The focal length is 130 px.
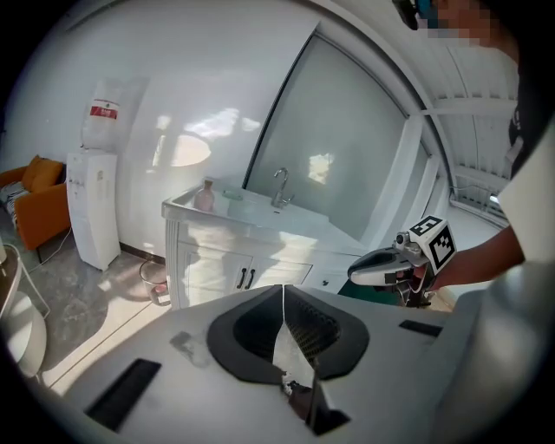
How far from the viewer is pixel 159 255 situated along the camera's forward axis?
2.869 ft

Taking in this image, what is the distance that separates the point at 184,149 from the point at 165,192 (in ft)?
1.037

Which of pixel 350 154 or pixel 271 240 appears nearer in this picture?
pixel 271 240

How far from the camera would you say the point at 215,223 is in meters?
0.386

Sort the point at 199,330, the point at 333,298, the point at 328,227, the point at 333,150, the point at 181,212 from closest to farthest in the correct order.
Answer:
the point at 199,330
the point at 333,298
the point at 181,212
the point at 328,227
the point at 333,150

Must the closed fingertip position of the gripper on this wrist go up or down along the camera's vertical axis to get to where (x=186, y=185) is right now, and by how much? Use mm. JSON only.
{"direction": "up", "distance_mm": 297}

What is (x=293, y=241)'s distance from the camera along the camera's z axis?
1.642 feet

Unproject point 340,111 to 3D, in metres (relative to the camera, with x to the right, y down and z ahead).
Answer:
(0.553, -0.997, 0.909)

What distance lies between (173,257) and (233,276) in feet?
0.854

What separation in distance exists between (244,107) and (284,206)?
732 mm

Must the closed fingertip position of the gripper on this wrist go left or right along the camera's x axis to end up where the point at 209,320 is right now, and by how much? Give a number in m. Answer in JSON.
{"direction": "left", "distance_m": 0.042}

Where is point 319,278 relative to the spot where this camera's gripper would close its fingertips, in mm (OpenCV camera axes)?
(212, 256, 550)

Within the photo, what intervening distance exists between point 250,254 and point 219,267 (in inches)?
5.52

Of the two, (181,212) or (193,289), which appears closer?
(181,212)

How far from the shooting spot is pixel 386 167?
126.5 cm

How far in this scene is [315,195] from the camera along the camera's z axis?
1.155m

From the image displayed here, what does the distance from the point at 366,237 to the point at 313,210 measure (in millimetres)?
897

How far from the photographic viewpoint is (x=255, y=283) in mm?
574

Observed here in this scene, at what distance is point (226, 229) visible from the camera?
0.405 meters

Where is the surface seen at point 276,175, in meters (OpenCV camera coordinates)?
(-0.016, -0.268, 0.732)

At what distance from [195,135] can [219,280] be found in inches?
33.42

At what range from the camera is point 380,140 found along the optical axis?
1.105 metres

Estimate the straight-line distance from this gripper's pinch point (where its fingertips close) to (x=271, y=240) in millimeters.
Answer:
364

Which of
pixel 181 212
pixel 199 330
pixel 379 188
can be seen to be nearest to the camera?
pixel 199 330

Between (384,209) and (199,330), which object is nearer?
(199,330)

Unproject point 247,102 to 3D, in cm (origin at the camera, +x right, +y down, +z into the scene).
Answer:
(-19.8, -75.4, 64.7)

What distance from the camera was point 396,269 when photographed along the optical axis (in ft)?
0.530
